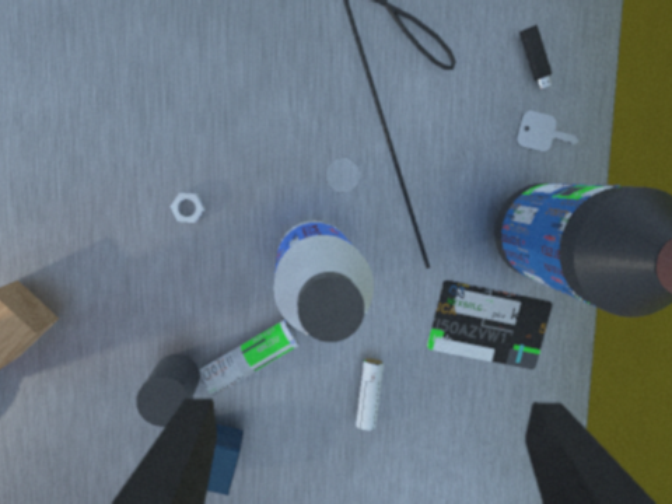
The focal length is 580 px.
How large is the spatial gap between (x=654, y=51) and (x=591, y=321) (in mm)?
596

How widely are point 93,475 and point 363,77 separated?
34.6 centimetres

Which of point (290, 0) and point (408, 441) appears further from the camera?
point (408, 441)

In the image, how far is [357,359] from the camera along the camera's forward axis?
0.428 m

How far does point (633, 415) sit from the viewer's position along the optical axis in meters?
0.885

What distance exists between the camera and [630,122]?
0.901 m

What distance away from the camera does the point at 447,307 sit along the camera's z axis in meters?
0.427

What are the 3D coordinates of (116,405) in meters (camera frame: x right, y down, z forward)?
(-0.158, 0.111, 0.417)

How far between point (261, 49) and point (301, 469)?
12.01 inches

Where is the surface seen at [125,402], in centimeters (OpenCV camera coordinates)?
(-15.2, 10.9, 41.7)

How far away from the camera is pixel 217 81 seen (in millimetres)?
393

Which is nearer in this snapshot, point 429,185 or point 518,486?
point 429,185

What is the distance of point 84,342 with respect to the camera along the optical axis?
40.9 cm

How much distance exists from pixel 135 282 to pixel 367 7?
0.816 ft

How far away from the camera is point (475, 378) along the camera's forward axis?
438mm

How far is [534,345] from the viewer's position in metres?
0.437
